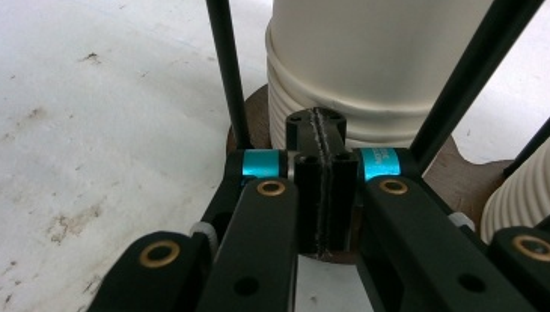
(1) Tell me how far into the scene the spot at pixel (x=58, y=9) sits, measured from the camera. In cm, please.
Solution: around 24.0 centimeters
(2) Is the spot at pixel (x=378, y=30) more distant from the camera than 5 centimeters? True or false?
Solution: true
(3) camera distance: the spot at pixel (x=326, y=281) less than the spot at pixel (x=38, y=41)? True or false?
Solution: true
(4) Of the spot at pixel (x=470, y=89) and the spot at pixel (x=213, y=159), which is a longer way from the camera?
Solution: the spot at pixel (x=213, y=159)
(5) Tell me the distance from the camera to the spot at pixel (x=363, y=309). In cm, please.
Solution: around 12.0 centimeters
